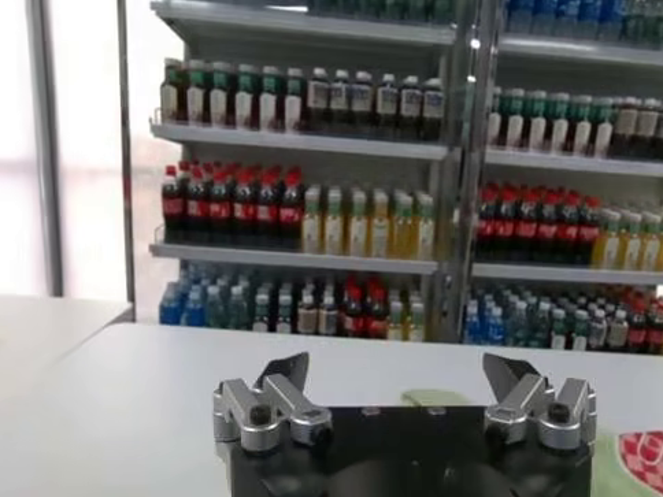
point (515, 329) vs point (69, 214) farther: Point (69, 214).
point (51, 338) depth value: 58 centimetres.
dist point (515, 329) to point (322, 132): 89 centimetres.
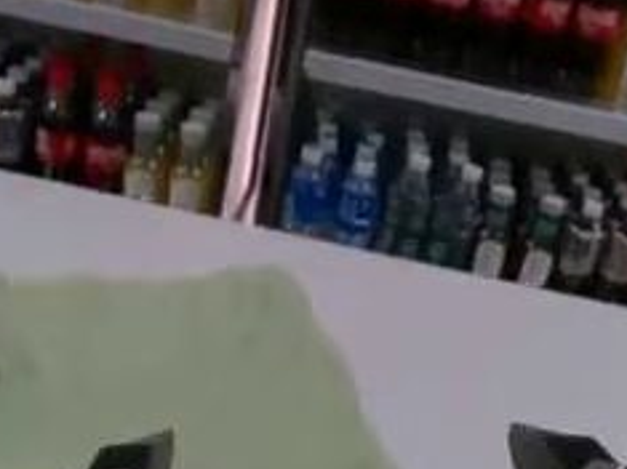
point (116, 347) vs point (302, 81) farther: Point (302, 81).
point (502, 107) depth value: 127 centimetres.
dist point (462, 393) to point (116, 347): 16 centimetres.
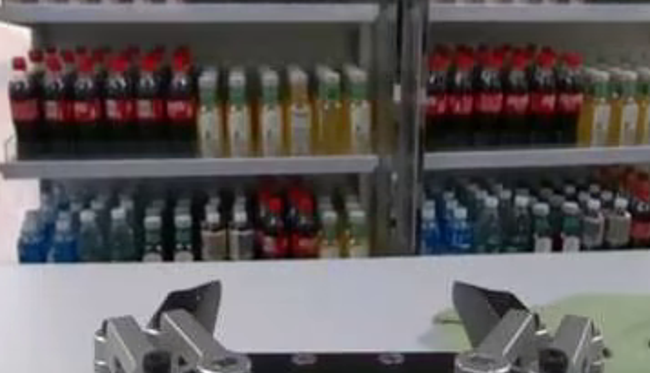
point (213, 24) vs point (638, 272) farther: Point (213, 24).
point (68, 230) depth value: 141 centimetres.
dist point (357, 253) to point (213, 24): 74 centimetres.
